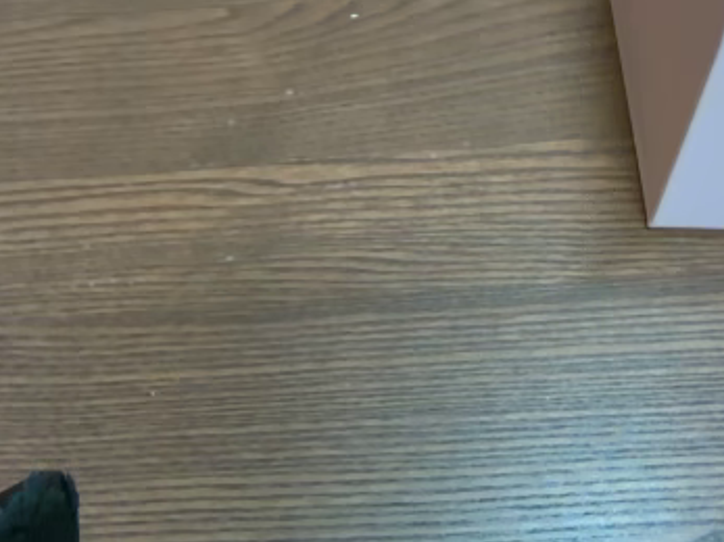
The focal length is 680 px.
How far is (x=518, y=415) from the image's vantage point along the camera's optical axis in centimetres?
21.6

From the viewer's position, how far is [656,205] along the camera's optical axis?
0.809ft

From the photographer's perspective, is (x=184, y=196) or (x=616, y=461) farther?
(x=184, y=196)

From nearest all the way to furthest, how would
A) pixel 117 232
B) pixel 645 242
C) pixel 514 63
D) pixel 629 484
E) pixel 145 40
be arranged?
pixel 629 484 → pixel 645 242 → pixel 117 232 → pixel 514 63 → pixel 145 40

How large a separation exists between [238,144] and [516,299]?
14.2 centimetres

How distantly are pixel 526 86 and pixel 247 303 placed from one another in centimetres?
16.4

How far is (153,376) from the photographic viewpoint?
239 millimetres

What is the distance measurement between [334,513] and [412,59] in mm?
218

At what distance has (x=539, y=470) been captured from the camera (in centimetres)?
20.5

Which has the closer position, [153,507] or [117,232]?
[153,507]

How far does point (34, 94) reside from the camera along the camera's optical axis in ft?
1.11

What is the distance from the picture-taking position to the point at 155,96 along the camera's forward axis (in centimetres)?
32.8

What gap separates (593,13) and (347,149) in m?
0.15

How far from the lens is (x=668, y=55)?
0.769 ft

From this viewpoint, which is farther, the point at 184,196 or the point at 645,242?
the point at 184,196

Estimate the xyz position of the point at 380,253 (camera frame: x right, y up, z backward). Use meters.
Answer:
(0.008, 0.007, -0.261)

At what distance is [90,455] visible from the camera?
0.734 feet

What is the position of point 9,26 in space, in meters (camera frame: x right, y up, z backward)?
(-0.187, 0.131, -0.375)

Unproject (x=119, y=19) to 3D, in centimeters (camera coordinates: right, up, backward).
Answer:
(-12.8, 13.4, -37.1)

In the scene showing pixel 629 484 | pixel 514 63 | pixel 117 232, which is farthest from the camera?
pixel 514 63

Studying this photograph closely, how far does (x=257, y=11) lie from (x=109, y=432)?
236mm

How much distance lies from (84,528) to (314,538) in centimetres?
7.0

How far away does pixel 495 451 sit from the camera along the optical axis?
0.21 meters
